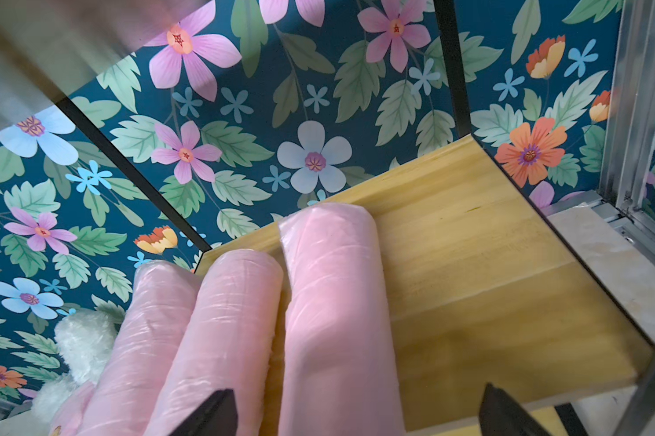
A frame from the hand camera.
Looking at the gripper, you'd find the pale pink roll @ [226, 345] off to the left in this shot.
direction to move the outermost pink roll @ [343, 288] to reach the pale pink roll @ [226, 345], left or right: left
